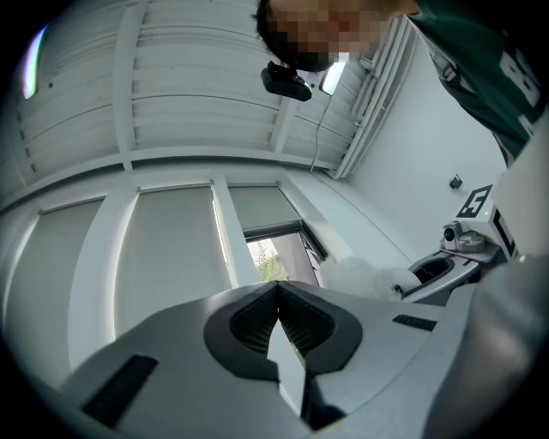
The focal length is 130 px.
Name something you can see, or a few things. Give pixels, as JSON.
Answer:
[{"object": "duster", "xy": [361, 274]}]

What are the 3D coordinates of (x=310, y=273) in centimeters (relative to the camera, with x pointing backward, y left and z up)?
(-126.0, -38.9, -56.2)

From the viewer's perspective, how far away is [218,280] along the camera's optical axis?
671 millimetres

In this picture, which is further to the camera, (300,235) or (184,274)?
(300,235)

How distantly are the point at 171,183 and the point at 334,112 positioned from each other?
227.5 centimetres

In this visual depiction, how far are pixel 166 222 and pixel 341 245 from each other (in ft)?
4.638

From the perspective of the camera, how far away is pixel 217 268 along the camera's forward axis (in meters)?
0.719

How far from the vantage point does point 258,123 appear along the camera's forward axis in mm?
1282

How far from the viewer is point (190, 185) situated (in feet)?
3.750

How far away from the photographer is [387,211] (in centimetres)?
177.5

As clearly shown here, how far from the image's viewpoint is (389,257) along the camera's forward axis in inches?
39.57

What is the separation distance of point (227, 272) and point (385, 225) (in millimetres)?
2010

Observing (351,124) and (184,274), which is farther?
(351,124)

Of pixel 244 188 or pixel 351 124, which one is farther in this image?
pixel 351 124

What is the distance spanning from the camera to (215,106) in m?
0.970

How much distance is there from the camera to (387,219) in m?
1.686

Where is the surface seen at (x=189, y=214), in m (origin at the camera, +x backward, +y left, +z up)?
(-0.937, 0.680, 0.035)

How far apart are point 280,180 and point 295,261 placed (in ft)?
3.300
